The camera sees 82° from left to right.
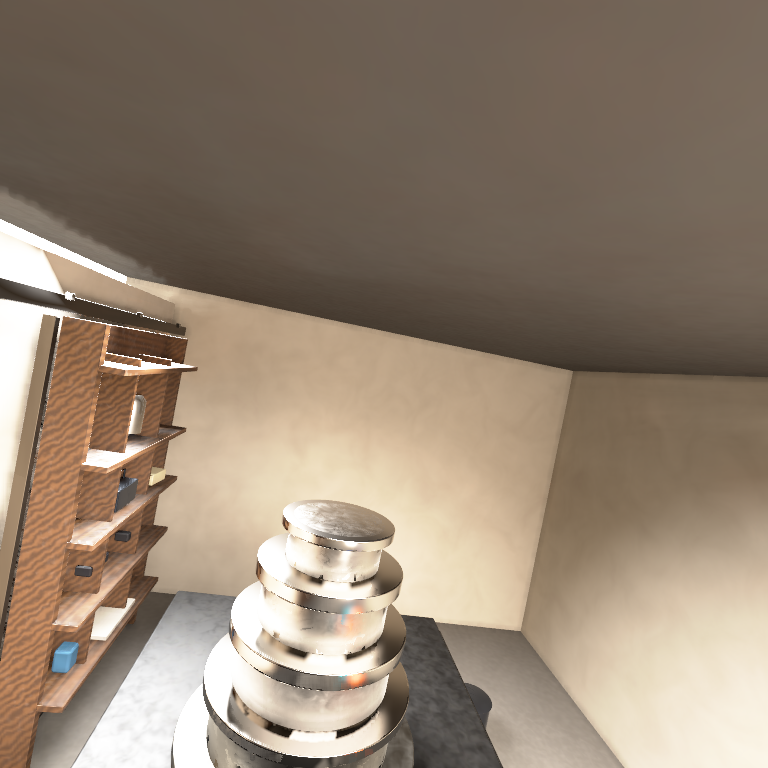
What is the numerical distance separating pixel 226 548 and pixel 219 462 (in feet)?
2.70

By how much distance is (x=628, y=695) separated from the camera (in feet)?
10.44

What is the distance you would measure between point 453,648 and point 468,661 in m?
0.19

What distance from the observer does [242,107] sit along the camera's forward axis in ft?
2.64

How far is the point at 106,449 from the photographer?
2.50 m

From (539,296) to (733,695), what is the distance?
2.60 meters

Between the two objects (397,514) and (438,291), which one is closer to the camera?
(438,291)

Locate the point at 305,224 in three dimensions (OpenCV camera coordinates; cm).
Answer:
(-25.2, -51.3, 142.4)

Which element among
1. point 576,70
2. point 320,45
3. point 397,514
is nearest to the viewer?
point 576,70

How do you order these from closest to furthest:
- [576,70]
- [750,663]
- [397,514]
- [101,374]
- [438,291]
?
[576,70], [438,291], [101,374], [750,663], [397,514]

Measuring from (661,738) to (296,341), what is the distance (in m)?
3.99

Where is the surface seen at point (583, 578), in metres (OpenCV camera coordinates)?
(1.748, 1.704, 3.880)

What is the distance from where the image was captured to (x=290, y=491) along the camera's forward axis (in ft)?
13.94

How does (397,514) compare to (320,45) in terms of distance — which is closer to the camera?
(320,45)

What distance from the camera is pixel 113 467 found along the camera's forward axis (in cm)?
229.6

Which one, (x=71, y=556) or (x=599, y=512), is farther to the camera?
(x=599, y=512)

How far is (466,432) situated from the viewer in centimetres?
448.8

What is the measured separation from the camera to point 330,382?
425.8cm

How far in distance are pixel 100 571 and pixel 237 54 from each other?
9.203ft

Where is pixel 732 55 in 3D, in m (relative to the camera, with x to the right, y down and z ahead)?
(0.393, -0.371, 0.500)

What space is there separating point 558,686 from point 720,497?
90.22 inches

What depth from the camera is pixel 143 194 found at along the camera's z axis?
144.1 centimetres

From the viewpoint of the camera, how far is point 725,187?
761 mm
